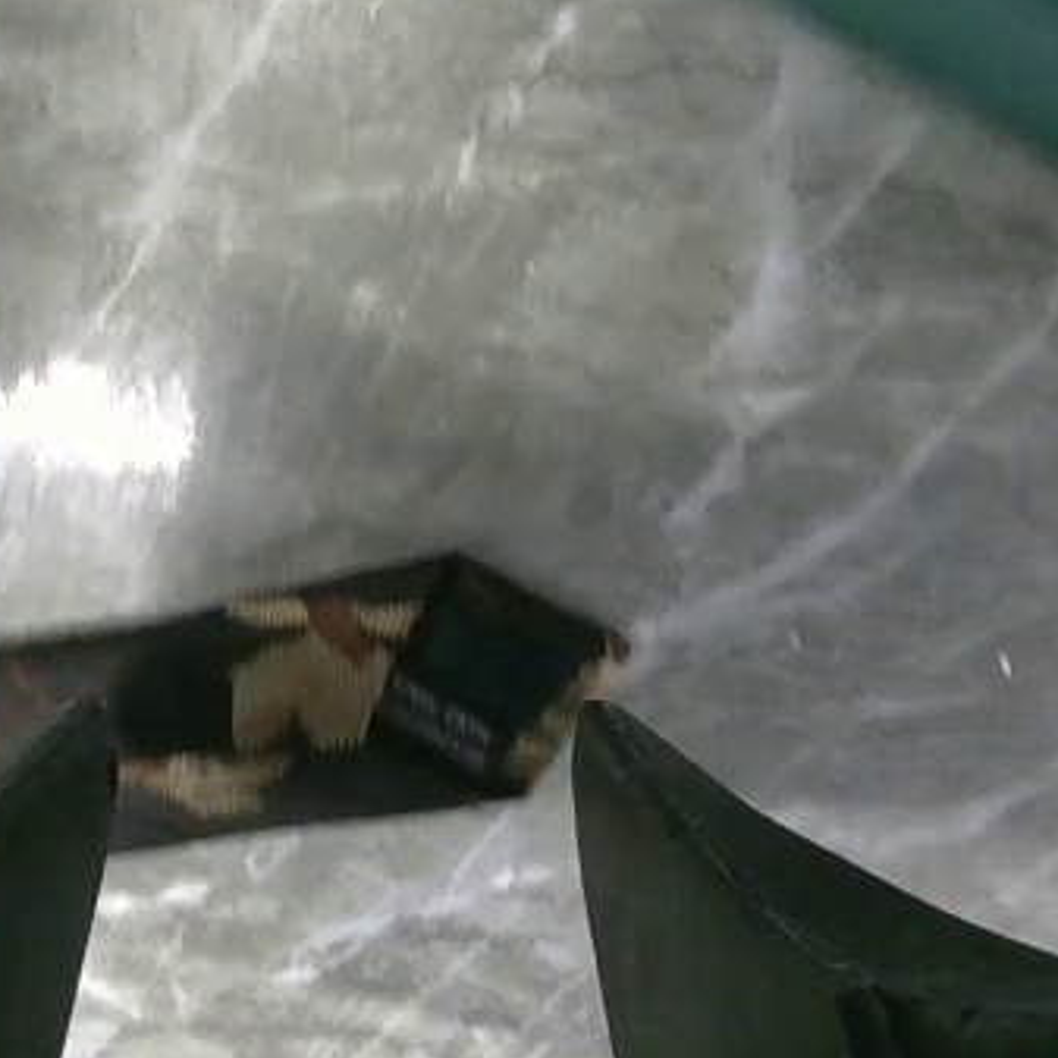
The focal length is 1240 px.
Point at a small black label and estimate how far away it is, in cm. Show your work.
Pixel: (459, 679)
Edge pixels: (440, 770), (532, 595)
Size in pixels = √((532 - 440)² + (770 - 595)²) = 198 px
True size ≈ 2.6 cm
Depth = focal length · true size / size in pixels = 1240 · 2.6 / 198 = 16.3 cm
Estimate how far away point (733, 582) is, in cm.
14.8
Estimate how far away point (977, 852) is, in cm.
16.0
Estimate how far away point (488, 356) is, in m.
0.139
